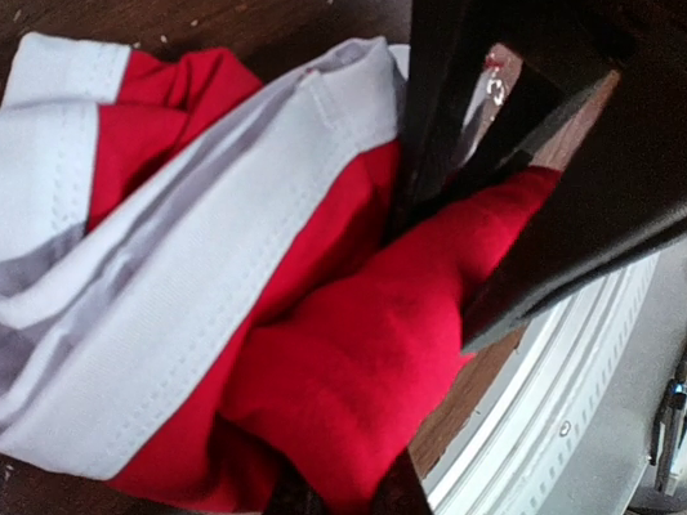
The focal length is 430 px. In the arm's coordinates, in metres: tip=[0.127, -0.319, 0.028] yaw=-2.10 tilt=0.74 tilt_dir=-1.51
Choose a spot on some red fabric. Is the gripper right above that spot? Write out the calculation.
Red fabric: pixel (326, 381)
Going straight down, the gripper lands at: (301, 408)
Error right in the image: about -0.016 m (measured in the arm's xy plane; from this camera angle, the point appears right of the landing spot)
Error up in the image: about 0.025 m
Image right, in the arm's axes = (cos(yaw), sin(yaw)) = (cos(-2.10), sin(-2.10)) = (-0.505, -0.863)
Image up, in the arm's axes = (-sin(yaw), cos(yaw)) = (0.863, -0.505)
Move = error right * image right + error up * image up = -0.016 * (-0.505, -0.863) + 0.025 * (0.863, -0.505) = (0.030, 0.001) m
Target = tip + move = (0.127, -0.319) + (0.030, 0.001) = (0.157, -0.318) m
Distance to move = sqrt(0.030^2 + 0.001^2) = 0.030 m
Lined up (within 0.02 m)? 0.030 >= 0.02, so no
